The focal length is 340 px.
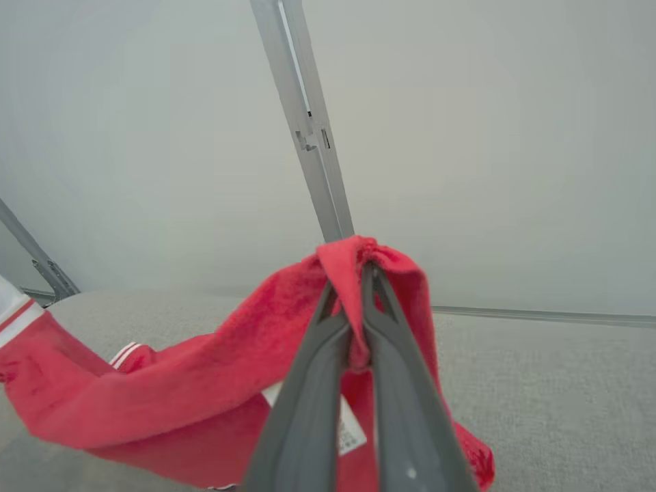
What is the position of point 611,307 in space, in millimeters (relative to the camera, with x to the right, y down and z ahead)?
(546, 118, 609)

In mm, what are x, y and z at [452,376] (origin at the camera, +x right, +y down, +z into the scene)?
(117, 122, 309)

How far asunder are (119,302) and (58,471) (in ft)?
0.955

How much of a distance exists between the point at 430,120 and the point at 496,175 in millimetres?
142

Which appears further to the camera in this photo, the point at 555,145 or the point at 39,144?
the point at 39,144

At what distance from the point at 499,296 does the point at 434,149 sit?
1.134 ft

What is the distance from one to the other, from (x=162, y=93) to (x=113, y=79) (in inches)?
4.43

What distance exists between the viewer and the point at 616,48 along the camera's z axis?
1.305 ft

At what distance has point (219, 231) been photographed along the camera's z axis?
831 mm

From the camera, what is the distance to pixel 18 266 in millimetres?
1182

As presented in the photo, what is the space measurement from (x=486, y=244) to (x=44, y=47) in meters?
0.960

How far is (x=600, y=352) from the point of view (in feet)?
0.983

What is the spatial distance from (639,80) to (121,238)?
1156 millimetres

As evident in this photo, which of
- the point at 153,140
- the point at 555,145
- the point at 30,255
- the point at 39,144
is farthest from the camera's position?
the point at 30,255

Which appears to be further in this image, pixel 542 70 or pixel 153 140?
pixel 153 140

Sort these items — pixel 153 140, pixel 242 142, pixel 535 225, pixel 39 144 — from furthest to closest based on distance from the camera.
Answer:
pixel 39 144
pixel 153 140
pixel 242 142
pixel 535 225

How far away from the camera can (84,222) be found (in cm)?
97.2

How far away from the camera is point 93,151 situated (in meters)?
0.801

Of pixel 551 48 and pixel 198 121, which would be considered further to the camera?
pixel 198 121

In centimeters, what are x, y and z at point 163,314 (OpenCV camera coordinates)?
(-23.9, 10.1, 50.1)

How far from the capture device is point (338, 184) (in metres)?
0.650

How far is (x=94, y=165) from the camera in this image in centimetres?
82.4

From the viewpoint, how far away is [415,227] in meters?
0.647
